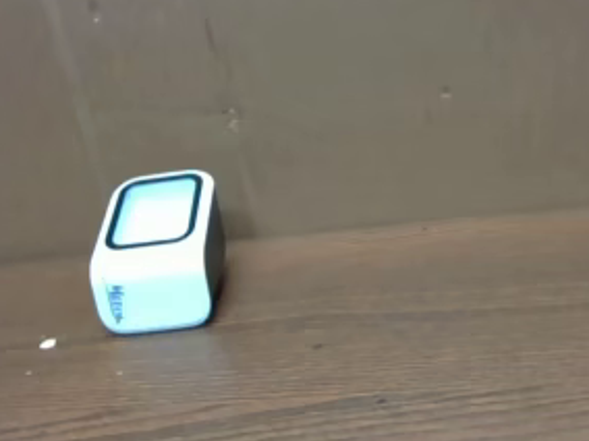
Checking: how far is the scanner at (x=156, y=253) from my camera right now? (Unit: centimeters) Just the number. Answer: 51.1
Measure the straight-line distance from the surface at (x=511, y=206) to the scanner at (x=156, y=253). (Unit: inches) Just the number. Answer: 12.7
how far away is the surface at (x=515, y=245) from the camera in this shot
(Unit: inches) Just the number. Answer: 21.8
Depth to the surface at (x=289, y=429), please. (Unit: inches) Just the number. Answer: 15.3
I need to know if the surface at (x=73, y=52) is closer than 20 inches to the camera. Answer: no
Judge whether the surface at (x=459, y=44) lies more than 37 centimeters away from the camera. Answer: yes
